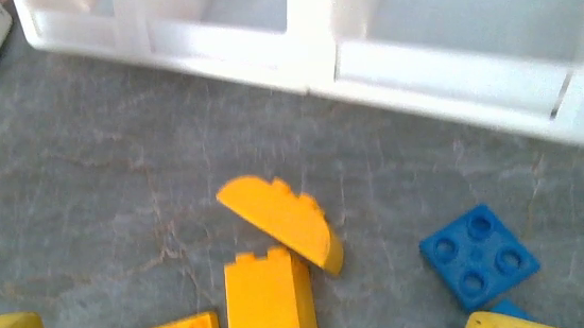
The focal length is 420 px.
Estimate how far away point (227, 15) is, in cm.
28.8
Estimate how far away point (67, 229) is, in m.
0.279
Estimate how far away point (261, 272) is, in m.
0.183
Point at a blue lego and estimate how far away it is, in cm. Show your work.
Location: (476, 254)
Edges: (446, 281), (510, 232)
Size in pixels = √((510 − 446)² + (281 − 232)²) = 81 px
Real size ≈ 3.1 cm
Depth = focal length × real size / size in pixels = 420 × 3.1 / 81 = 16.1 cm
